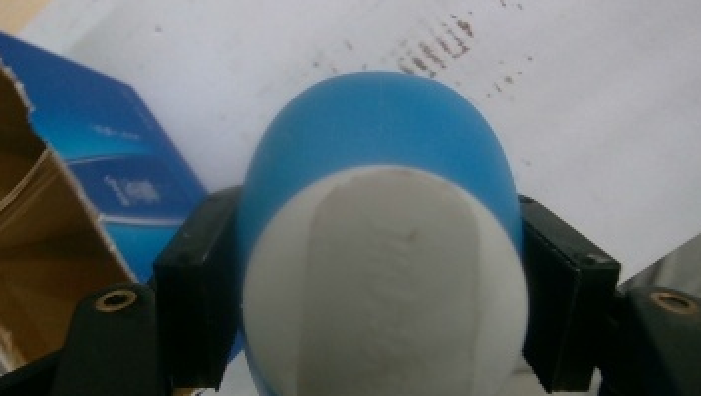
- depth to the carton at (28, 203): 9in
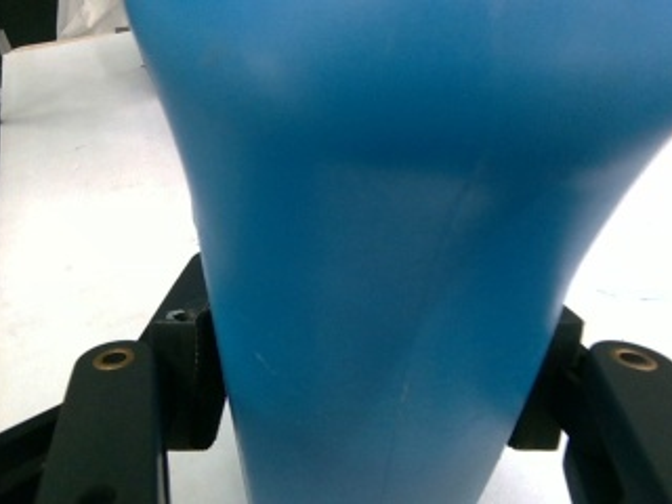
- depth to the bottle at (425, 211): 2in
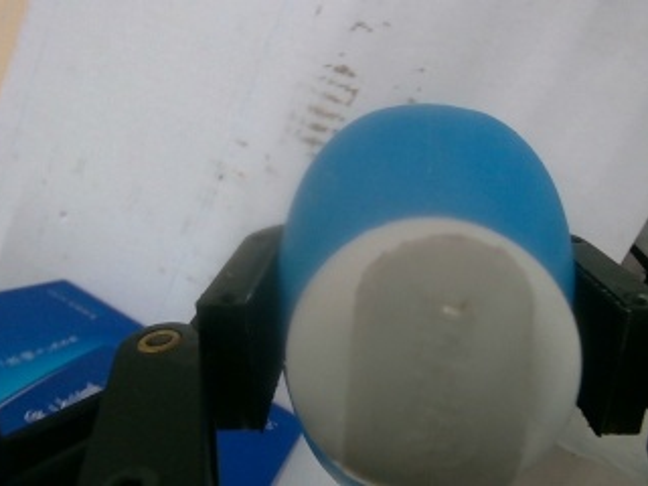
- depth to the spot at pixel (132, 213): 15in
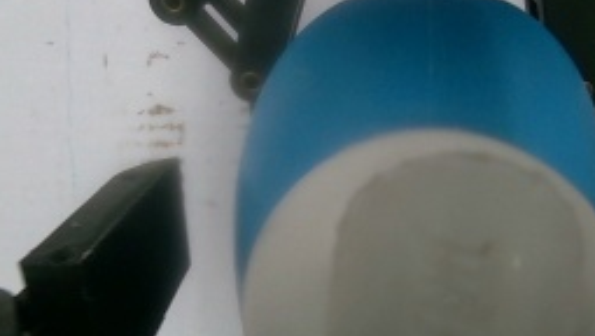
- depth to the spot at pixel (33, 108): 13in
